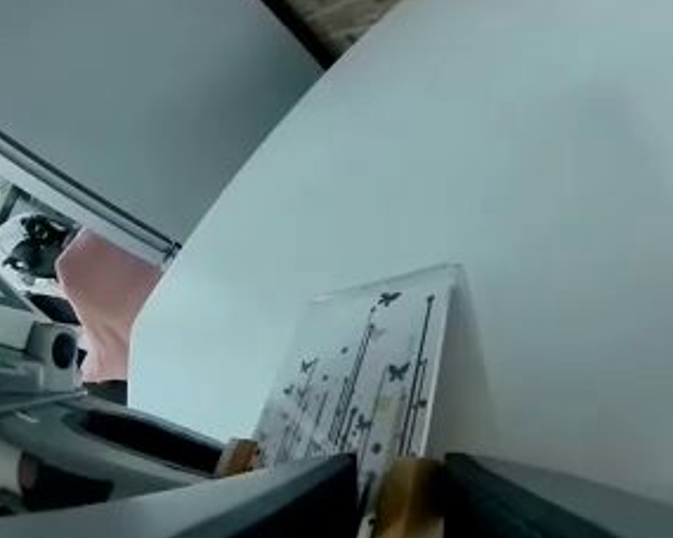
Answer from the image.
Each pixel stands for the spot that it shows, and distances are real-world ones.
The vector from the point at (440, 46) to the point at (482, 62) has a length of 7.4 centimetres.
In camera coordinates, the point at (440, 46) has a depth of 27.5 centimetres.
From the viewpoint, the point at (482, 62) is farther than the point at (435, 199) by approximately 3.6 centimetres.
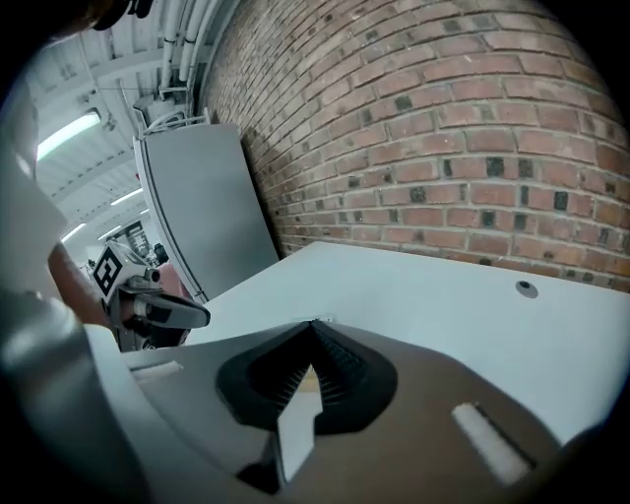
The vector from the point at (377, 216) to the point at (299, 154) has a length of 39.6 centimetres.
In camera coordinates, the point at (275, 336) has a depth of 8.3 centimetres.
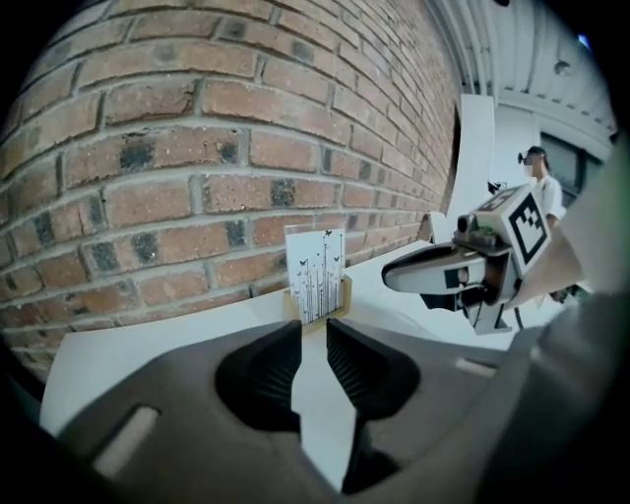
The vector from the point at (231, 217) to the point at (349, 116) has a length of 27.3 centimetres.
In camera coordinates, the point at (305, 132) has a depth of 19.0 centimetres.
